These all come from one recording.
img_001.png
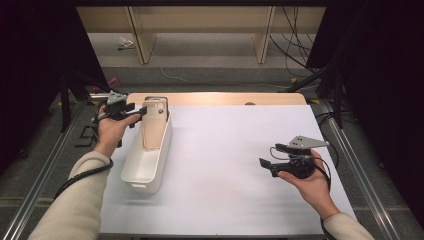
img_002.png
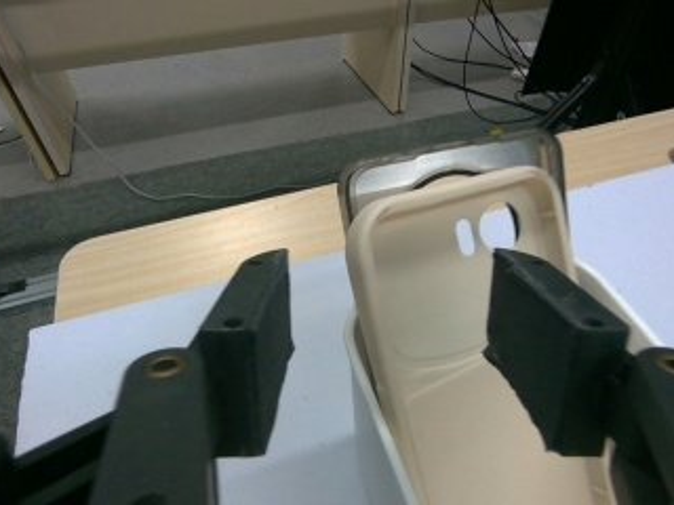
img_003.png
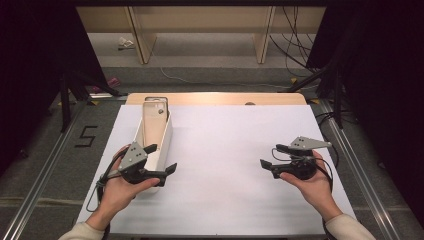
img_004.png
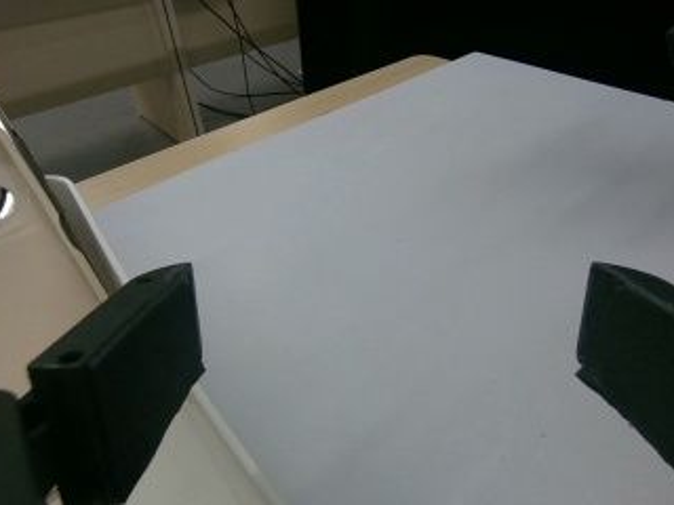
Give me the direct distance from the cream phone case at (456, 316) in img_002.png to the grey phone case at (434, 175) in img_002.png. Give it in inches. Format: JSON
{"estimate_in": 1.9}
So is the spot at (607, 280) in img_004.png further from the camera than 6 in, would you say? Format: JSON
{"estimate": false}
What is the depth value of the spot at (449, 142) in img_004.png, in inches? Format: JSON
{"estimate_in": 17.7}
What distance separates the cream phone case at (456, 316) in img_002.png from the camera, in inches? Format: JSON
{"estimate_in": 6.1}
